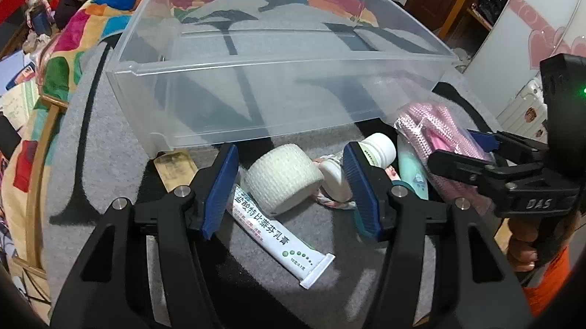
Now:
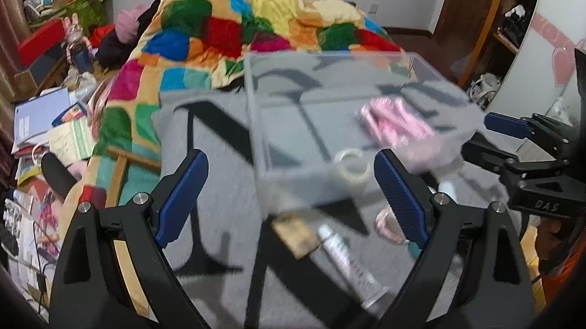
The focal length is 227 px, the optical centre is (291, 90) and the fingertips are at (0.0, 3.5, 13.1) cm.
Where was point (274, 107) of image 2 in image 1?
[197, 34]
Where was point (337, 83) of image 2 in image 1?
[277, 18]
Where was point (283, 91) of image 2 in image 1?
[212, 22]
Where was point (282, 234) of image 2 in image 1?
[165, 176]
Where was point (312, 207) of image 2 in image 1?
[213, 146]
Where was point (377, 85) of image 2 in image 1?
[326, 24]
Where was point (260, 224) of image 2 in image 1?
[145, 164]
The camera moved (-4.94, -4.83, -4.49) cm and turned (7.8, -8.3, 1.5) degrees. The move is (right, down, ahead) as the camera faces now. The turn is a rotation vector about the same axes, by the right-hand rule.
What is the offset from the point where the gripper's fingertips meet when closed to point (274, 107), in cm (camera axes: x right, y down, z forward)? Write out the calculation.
Same point in image 1: (197, 34)
Lens distortion: too large to triangulate
Estimated depth: about 29.4 cm
Right of the camera = (x - centre x) * depth / focal length = (274 - 291) * 29.4 / 227 = -2.2 cm
Down from the camera = (y - centre y) * depth / focal length = (107 - 90) * 29.4 / 227 = 2.2 cm
Offset = (right, down, depth) - fingertips = (-2.2, 2.2, 29.4) - (0.0, 3.5, 13.1) = (-2.2, -1.3, 16.3) cm
Would closing now pinch that exact spot? no
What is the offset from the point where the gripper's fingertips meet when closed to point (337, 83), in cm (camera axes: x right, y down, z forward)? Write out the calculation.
Same point in image 1: (277, 18)
Lens distortion: too large to triangulate
Estimated depth: about 30.6 cm
Right of the camera = (x - centre x) * depth / focal length = (337 - 291) * 30.6 / 227 = 6.2 cm
Down from the camera = (y - centre y) * depth / focal length = (83 - 90) * 30.6 / 227 = -0.9 cm
Offset = (right, down, depth) - fingertips = (6.2, -0.9, 30.6) - (0.0, 3.5, 13.1) = (6.2, -4.4, 17.5) cm
Would closing now pinch that exact spot? no
